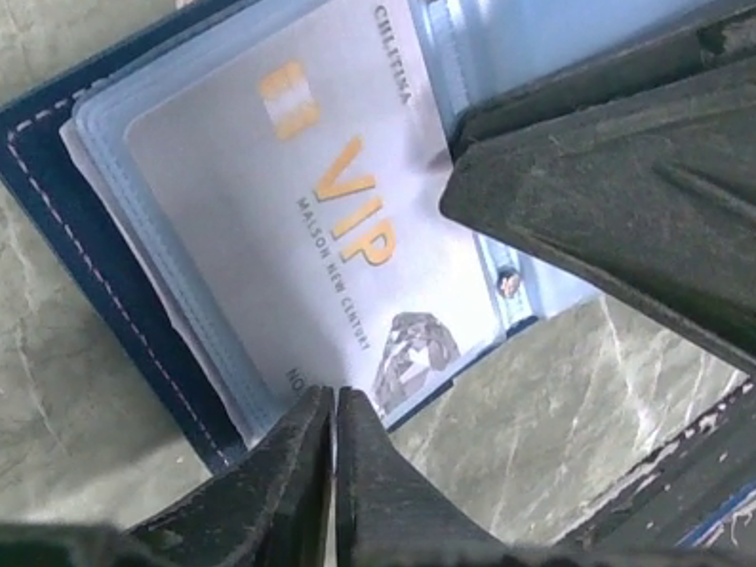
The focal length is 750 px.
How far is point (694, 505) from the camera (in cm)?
28.5
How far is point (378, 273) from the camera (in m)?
0.147
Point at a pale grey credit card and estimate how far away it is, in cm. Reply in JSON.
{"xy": [296, 168], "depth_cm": 12.8}
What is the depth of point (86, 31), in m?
0.110
